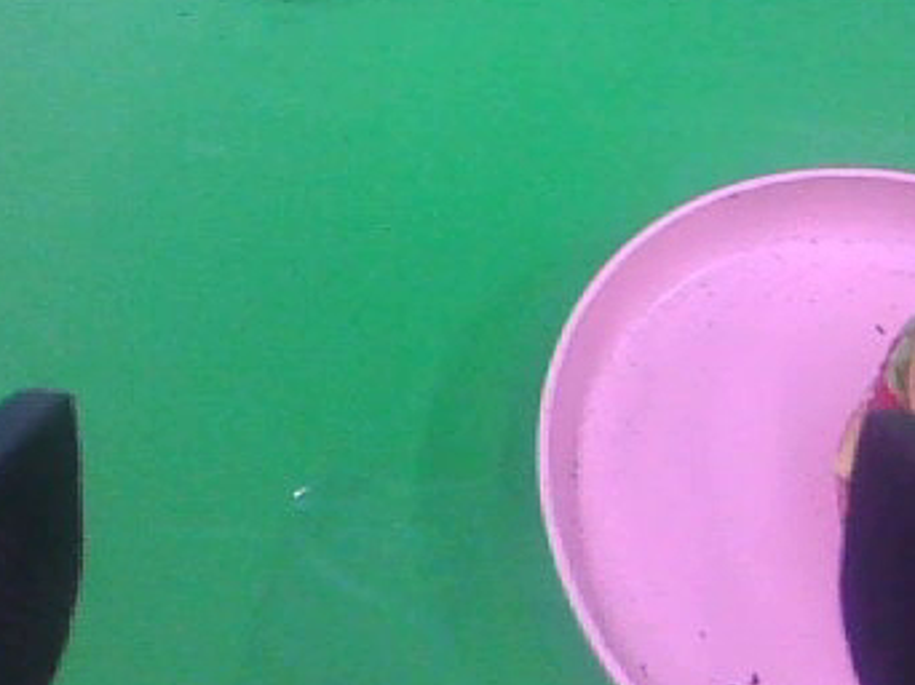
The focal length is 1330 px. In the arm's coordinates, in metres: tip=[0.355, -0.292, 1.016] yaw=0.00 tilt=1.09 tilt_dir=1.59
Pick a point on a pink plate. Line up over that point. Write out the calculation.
Pink plate: at (718, 466)
Going straight down, the gripper lands: below the picture
Error right in the picture ≈ 0.071 m
Error up in the picture ≈ 0.140 m
Picture right, in the arm's axes = (cos(yaw), sin(yaw)) = (cos(0.00), sin(0.00)) = (1.000, 0.000)
Picture up, in the arm's axes = (-sin(yaw), cos(yaw)) = (0.000, 1.000)
Move = error right × picture right + error up × picture up = 0.071 × (1.000, 0.000) + 0.140 × (0.000, 1.000) = (0.071, 0.140) m
New position = tip + move = (0.355, -0.292) + (0.071, 0.140) = (0.426, -0.152) m
Distance to move = √(0.071² + 0.140²) = 0.157 m
Lined up to begin with (within 0.02 m)? 0.157 ≥ 0.02, so no
